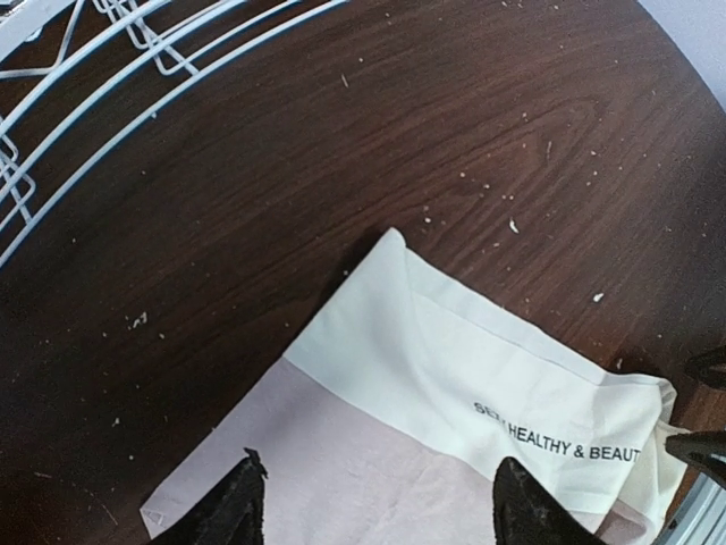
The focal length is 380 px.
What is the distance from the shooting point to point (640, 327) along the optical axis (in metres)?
0.20

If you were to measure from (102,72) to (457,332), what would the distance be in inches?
10.18

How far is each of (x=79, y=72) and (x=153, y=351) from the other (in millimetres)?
187

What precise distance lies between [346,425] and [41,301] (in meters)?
0.17

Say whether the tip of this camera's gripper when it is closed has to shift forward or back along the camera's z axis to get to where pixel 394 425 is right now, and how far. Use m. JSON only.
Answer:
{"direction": "forward", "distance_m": 0.073}

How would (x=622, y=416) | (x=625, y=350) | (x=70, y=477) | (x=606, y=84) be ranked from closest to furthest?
1. (x=70, y=477)
2. (x=622, y=416)
3. (x=625, y=350)
4. (x=606, y=84)

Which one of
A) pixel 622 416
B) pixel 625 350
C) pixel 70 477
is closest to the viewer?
pixel 70 477

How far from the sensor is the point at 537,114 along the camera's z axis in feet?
0.71

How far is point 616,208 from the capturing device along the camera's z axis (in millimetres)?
214

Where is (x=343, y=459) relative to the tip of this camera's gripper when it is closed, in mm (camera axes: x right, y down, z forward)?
(-15, 27, 66)

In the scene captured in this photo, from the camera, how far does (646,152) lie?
23.2cm

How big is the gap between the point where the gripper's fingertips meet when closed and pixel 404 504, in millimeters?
86

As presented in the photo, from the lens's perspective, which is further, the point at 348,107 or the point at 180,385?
the point at 348,107

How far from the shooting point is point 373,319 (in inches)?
6.58

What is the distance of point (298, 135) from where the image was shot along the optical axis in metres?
0.18

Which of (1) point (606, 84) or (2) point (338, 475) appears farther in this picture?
(1) point (606, 84)

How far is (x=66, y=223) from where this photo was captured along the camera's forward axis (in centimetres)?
15.4

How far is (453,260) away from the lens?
0.609 feet

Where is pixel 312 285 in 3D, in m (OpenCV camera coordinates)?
(-0.028, 0.001, 0.172)

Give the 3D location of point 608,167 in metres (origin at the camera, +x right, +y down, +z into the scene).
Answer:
(0.161, -0.079, 0.219)

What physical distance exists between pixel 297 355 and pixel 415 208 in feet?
0.30

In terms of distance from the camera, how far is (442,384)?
0.547 feet

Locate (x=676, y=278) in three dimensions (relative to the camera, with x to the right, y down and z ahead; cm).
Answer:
(21.8, -0.3, 21.5)

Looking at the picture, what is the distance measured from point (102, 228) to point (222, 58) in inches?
4.49

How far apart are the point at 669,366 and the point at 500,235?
157mm

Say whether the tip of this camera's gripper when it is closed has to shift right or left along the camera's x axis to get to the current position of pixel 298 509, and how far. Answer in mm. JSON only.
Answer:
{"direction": "left", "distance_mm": 35}

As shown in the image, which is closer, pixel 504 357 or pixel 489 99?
pixel 504 357
